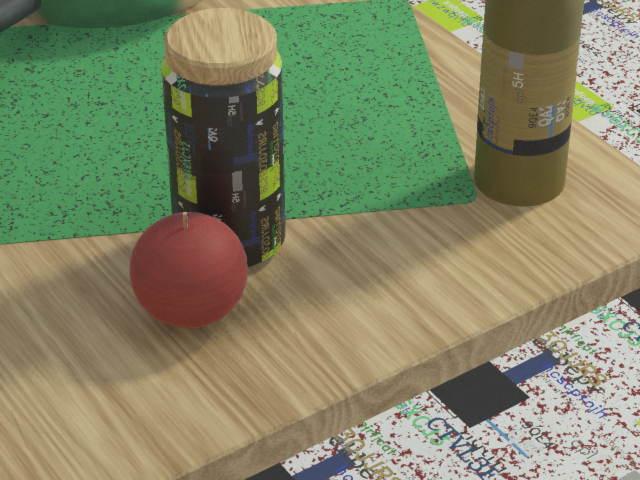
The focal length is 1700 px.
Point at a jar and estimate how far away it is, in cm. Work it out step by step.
Position in the image: (227, 124)
Edges: (219, 8), (226, 224)
Size in the image = sqrt((226 - 219)^2 + (224 - 8)^2) = 216 px
Physical size: about 12.8 cm
Depth = focal length * physical size / size in the image = 1700 * 12.8 / 216 = 100.7 cm
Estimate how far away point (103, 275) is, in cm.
104.6
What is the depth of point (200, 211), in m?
1.02
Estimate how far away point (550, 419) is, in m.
2.09
